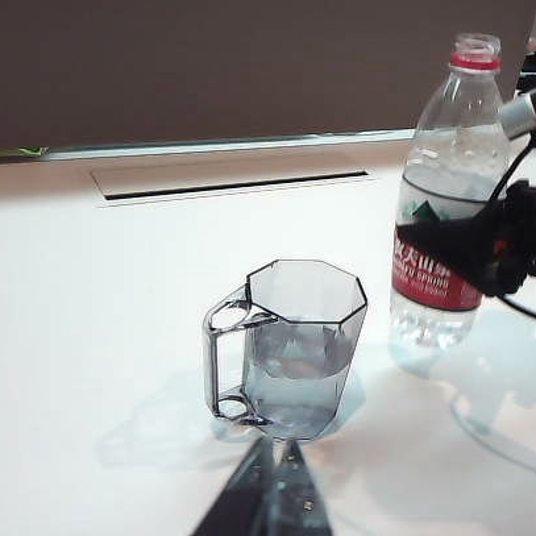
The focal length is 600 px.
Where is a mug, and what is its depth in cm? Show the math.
Location: (304, 306)
Edge pixels: (253, 424), (301, 260)
Size in pixels = √((301 - 253)² + (424 - 260)²) = 171 px
Physical size ≈ 11.5 cm
Distance from the camera = focal length · physical size / size in pixels = 600 · 11.5 / 171 = 40.4 cm
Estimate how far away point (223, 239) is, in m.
0.659
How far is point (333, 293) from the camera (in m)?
0.414
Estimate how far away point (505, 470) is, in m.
0.410
